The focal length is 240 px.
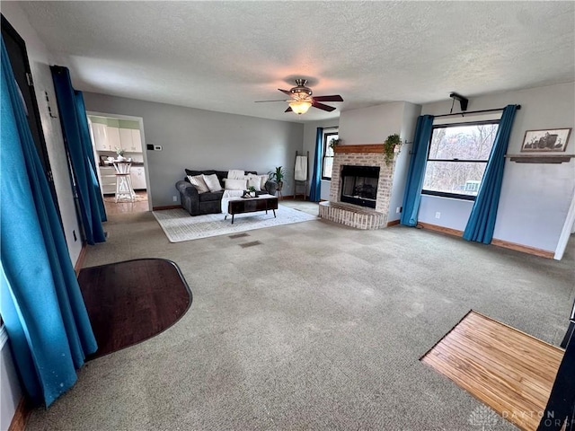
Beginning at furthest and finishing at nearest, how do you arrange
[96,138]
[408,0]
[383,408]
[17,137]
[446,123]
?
1. [96,138]
2. [446,123]
3. [408,0]
4. [383,408]
5. [17,137]

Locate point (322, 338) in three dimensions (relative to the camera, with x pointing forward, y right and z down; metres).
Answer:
(1.78, 0.26, 0.93)

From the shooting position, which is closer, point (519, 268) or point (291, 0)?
point (291, 0)

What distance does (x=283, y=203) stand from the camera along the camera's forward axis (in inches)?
275

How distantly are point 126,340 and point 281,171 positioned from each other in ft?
20.5

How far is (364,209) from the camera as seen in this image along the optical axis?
4953mm

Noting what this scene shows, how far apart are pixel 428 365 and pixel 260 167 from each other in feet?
20.3

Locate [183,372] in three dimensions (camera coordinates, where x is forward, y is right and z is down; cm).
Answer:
(146, -64, 97)

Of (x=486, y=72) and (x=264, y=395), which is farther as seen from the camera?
(x=486, y=72)

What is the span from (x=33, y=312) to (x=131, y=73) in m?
3.43

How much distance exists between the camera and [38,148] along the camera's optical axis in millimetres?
1936

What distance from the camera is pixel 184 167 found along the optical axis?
575cm

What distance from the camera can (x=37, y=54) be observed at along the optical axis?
2.25 m

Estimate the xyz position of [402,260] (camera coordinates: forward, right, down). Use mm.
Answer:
(3191, 1564, 615)

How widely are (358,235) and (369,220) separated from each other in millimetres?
541

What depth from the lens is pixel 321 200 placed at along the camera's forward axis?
23.7 feet

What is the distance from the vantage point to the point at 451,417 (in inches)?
49.4

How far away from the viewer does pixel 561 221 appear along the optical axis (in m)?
3.33

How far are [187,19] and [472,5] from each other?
7.04ft

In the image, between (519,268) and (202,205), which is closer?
(519,268)

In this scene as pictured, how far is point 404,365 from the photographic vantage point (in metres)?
1.57

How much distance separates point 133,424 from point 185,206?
15.4 feet

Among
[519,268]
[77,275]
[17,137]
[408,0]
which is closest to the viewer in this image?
[17,137]
